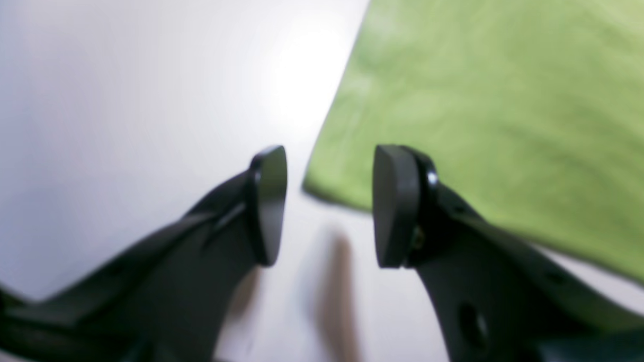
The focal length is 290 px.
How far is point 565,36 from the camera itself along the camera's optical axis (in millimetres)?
198

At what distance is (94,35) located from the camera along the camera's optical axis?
158mm

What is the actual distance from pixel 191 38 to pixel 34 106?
0.278 ft

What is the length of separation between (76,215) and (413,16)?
0.221 metres

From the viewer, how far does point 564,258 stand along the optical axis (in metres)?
0.170

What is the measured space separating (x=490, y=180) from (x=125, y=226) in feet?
0.666

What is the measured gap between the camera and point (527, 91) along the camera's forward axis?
0.610ft

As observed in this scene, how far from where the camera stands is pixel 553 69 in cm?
19.2

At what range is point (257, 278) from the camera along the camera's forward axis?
0.479 feet

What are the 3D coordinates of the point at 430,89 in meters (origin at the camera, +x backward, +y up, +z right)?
(-0.178, 0.058, 0.068)

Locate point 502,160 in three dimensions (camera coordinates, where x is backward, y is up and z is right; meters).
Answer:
(-0.176, 0.013, 0.114)

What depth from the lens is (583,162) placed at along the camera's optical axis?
0.603 feet

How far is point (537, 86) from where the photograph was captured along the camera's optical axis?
188 mm

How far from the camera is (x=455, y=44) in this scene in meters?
0.186

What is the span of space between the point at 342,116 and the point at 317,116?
0.048 ft

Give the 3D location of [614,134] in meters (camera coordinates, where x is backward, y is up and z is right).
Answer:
(-0.190, 0.033, 0.204)

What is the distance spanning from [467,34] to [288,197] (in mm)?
161

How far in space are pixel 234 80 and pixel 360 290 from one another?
5.26 inches
